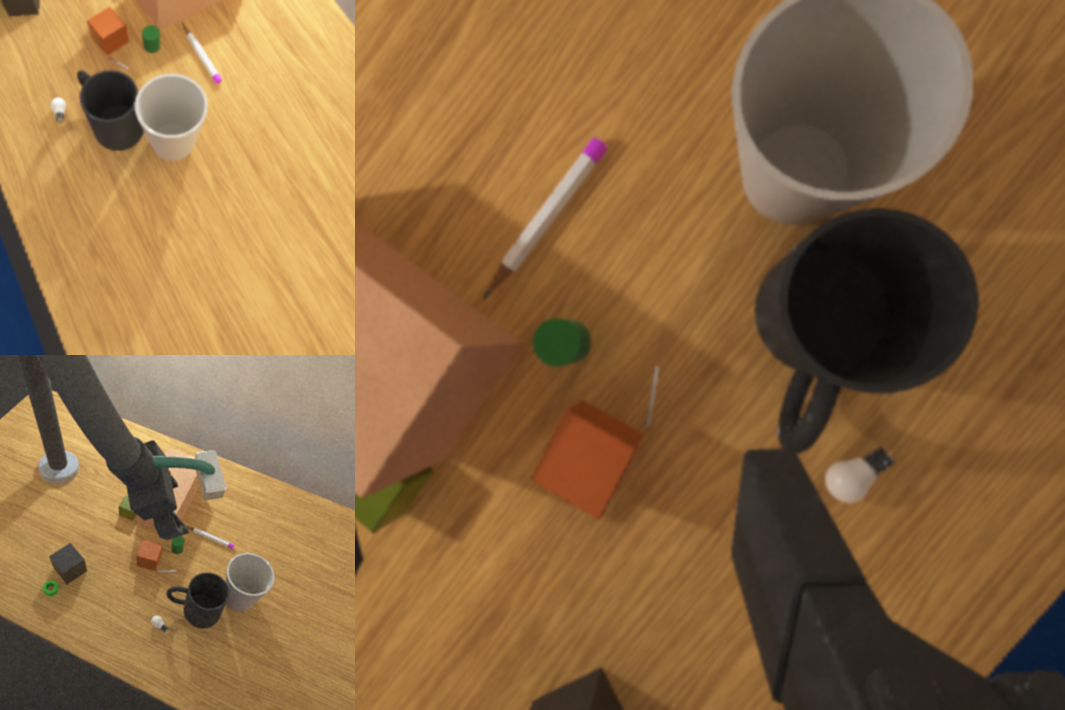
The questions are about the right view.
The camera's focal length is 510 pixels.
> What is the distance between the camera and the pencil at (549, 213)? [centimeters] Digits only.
28.4
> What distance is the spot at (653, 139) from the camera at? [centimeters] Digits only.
29.5
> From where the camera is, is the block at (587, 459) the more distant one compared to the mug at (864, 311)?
no
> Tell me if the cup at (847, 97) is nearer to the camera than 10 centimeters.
no
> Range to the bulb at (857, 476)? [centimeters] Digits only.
28.7
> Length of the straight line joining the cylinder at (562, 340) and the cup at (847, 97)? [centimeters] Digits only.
18.9
